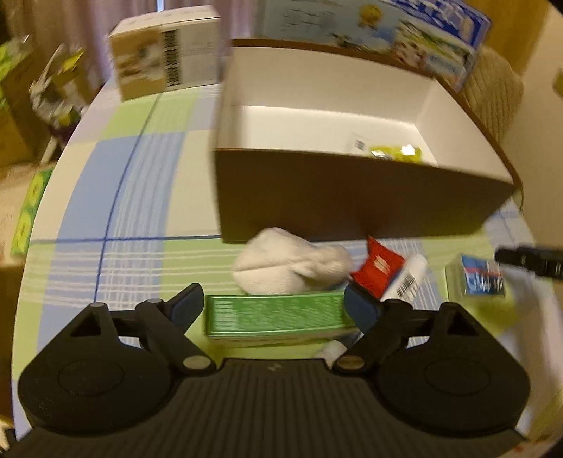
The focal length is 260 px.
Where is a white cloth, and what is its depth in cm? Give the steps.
Pixel: (276, 263)
Edges: (235, 260), (352, 260)
Span in pixels = 352 - 235 = 117 px
Real span ~ 9.3 cm
Distance = focal length * real span / span in pixels = 260 * 9.3 / 117 = 20.7 cm
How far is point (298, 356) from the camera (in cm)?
20.4
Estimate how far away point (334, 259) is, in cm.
19.0
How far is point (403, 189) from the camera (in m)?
0.20
